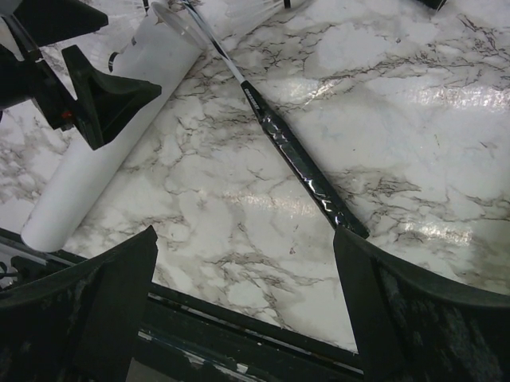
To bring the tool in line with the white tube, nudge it left.
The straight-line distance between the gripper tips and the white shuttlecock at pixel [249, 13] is twenty-eight centimetres.
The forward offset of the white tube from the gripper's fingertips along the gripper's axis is twenty-three centimetres.
